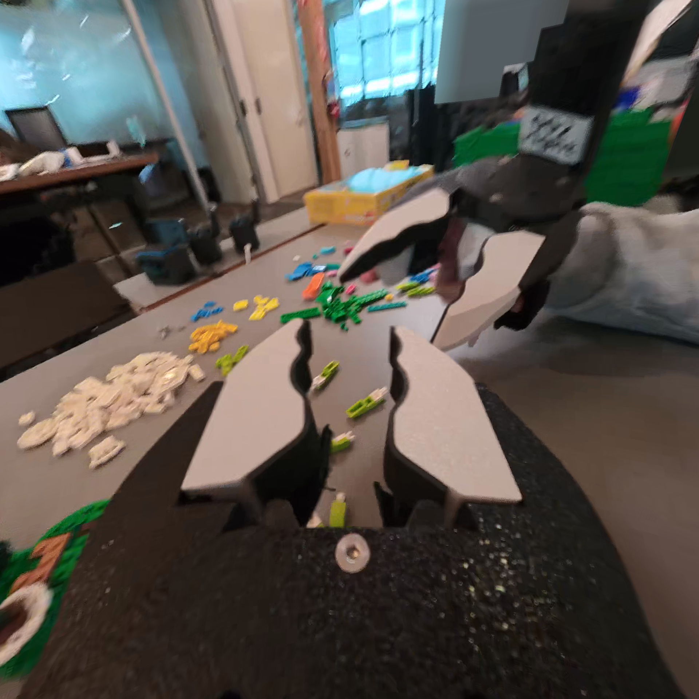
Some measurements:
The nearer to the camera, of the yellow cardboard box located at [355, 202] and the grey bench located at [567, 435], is the grey bench.
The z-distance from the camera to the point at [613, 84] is 141mm.
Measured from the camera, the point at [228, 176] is 4407mm away.
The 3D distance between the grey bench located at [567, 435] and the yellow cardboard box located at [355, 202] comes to 552mm.
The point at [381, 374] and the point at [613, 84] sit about 219mm from each other.
